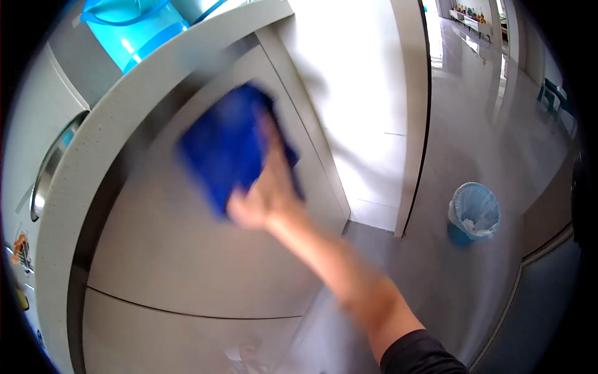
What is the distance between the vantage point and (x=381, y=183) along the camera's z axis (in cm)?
46.8

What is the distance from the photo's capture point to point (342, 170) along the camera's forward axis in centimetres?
50.4

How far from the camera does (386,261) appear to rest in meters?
0.687

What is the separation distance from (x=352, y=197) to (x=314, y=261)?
39.2 cm

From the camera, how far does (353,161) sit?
18.07 inches

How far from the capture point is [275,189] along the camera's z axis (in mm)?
254

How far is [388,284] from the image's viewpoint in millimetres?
250

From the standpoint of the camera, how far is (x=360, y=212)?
669 mm

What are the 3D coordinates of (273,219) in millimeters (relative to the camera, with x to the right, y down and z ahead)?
(-28, 30, 256)

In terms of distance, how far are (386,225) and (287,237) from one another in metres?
0.556

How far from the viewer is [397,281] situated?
2.089 ft

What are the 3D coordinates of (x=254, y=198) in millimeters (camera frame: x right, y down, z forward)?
(-49, 1, 233)

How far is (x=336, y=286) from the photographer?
271 millimetres

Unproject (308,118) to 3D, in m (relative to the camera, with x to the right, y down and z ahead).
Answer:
(0.026, -0.154, 0.350)
